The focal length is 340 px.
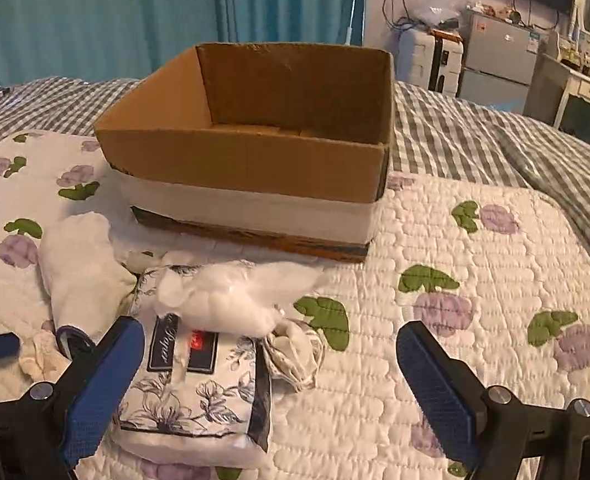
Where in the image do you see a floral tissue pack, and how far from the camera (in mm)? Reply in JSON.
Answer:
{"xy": [196, 387], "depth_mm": 140}

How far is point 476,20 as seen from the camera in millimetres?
1161

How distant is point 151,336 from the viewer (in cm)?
15.9

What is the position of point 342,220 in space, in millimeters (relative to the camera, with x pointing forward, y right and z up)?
(224, 31, 13)

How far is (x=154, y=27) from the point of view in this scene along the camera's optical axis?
120.7 cm

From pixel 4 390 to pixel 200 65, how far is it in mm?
369

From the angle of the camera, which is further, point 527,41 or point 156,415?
point 527,41

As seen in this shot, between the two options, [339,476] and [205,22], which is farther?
[205,22]

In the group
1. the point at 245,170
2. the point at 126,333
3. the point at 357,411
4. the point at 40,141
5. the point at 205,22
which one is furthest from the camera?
the point at 205,22

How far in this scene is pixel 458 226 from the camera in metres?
0.281

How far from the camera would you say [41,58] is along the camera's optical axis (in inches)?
28.35

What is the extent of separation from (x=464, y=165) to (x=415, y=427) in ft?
0.940

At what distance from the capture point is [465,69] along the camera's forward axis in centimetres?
133.4

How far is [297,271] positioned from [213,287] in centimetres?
3.9

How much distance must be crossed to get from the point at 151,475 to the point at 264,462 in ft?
0.219

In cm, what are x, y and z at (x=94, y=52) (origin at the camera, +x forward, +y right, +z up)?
(93.5, -71.3, 67.1)

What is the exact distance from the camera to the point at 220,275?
0.489 ft

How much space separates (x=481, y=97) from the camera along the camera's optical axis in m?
1.390

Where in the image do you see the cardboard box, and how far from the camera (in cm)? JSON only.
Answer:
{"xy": [249, 165], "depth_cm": 20.5}
